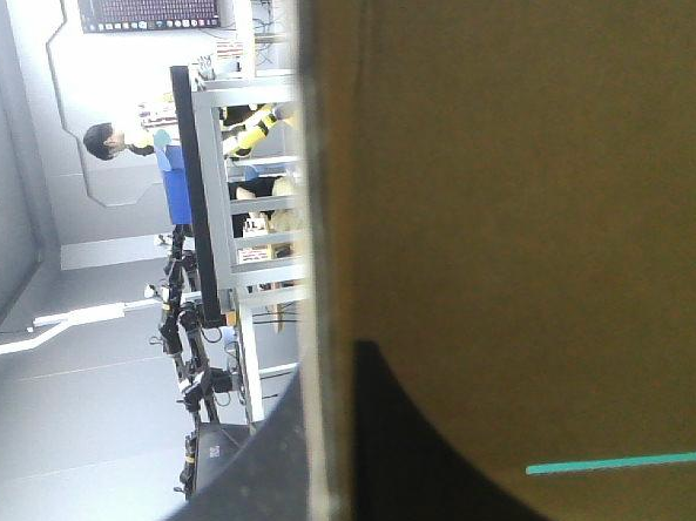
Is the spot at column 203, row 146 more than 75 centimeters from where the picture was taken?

yes

